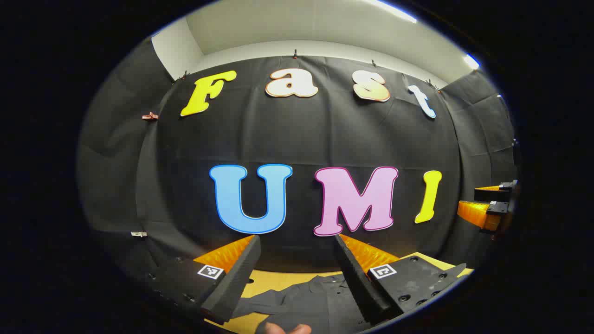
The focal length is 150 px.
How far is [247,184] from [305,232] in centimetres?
31.0

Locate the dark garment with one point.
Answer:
[306, 302]

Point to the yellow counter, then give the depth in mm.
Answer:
(274, 280), 527 mm

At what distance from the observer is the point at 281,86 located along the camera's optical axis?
56.8cm

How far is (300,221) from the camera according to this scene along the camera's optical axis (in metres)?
0.540

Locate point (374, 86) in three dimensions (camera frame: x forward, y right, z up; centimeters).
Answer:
(54.7, 38.6, 47.3)

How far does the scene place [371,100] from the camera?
0.549 meters

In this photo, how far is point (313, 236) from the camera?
0.540 metres

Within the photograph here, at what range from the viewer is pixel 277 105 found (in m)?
0.561

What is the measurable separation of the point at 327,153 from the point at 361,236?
418 mm

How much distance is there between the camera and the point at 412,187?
51.9 cm

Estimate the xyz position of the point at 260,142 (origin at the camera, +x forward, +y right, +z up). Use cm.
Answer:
(55.0, -13.8, 12.3)

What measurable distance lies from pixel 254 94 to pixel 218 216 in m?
0.622

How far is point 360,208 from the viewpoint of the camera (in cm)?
52.3

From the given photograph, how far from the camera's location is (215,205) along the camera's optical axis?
538 millimetres

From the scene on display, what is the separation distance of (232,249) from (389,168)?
2.010 feet
